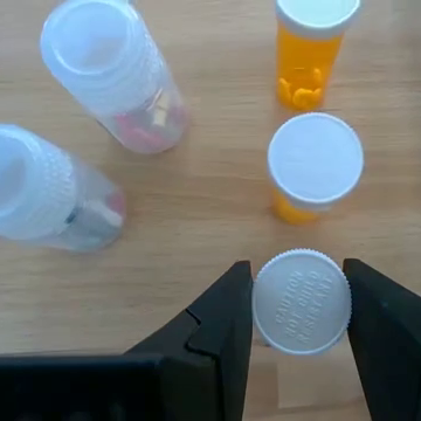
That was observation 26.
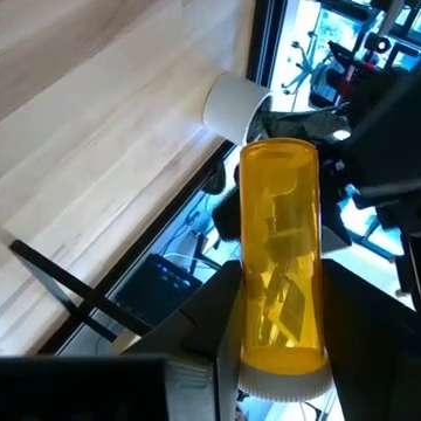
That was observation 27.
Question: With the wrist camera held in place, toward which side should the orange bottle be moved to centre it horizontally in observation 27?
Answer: Left

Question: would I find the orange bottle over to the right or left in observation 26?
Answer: Right

